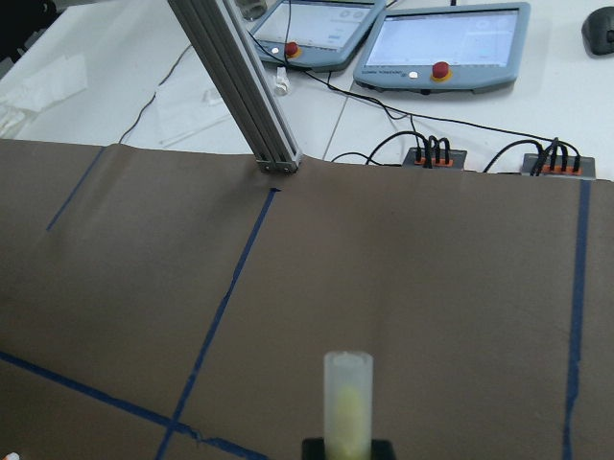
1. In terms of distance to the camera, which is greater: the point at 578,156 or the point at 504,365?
the point at 578,156
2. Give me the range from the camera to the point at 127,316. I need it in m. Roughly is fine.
0.62 m
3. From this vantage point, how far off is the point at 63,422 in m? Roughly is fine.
0.55 m
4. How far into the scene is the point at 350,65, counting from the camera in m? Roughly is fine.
0.93 m
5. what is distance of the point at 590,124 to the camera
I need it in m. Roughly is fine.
0.68 m
